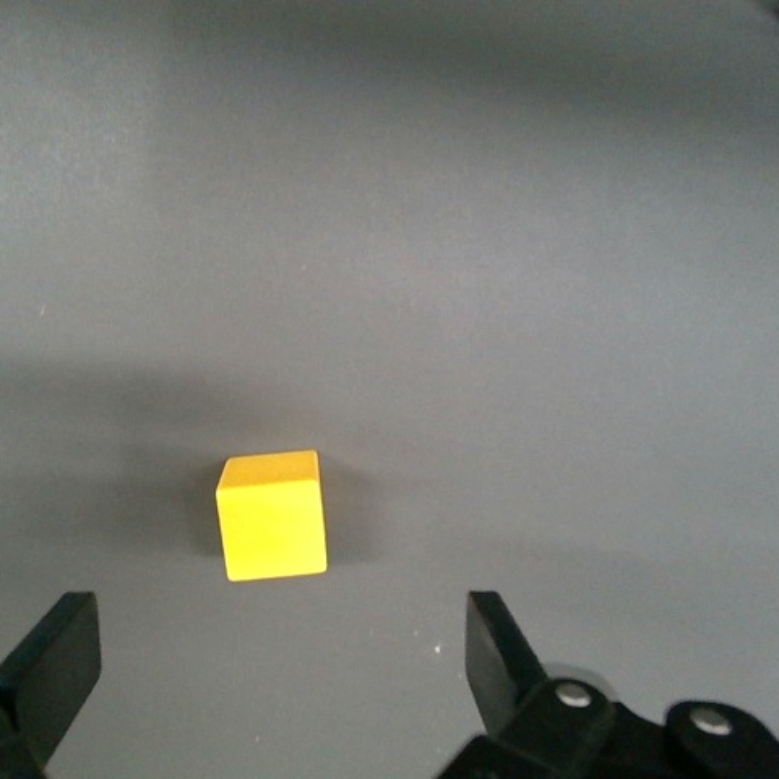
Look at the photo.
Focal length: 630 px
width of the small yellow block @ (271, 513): 51 mm
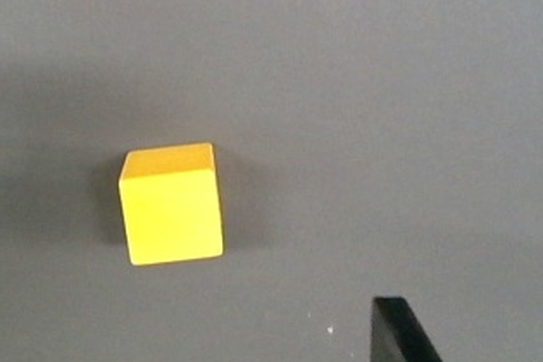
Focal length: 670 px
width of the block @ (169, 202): 52 mm
